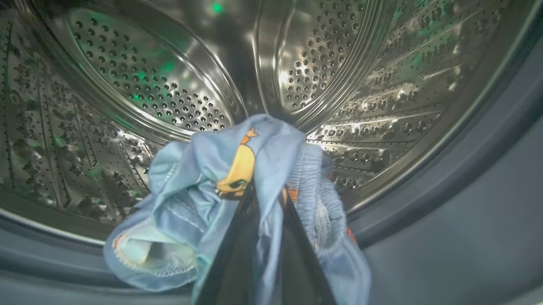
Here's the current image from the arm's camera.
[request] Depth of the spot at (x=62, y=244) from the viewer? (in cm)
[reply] 14.2
